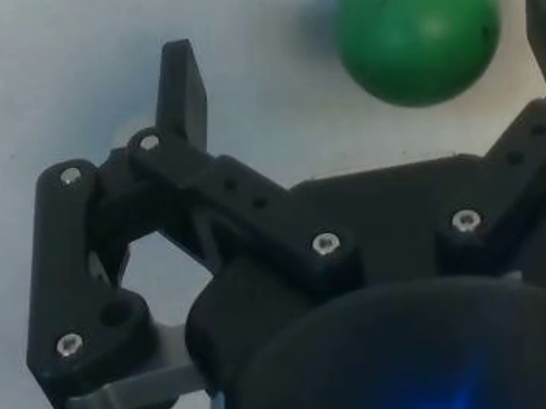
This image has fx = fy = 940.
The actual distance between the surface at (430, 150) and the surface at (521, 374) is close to 0.194 meters.
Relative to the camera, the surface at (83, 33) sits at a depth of 0.274 meters.
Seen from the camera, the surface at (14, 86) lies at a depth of 0.287 meters.
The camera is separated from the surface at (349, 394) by 0.112 meters.
